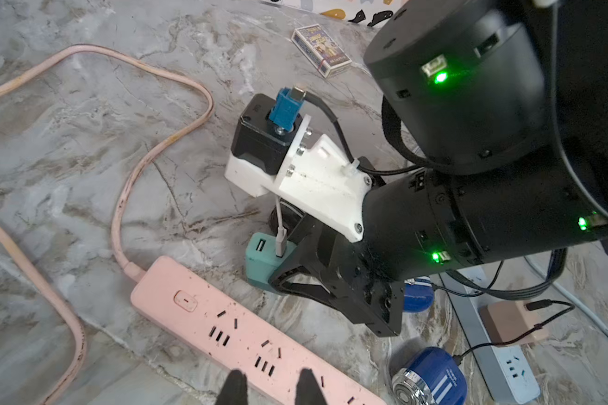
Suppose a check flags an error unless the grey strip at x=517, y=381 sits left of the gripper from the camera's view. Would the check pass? no
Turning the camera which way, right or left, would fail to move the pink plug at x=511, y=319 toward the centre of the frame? left
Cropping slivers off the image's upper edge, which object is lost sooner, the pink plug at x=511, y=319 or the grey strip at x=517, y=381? the pink plug
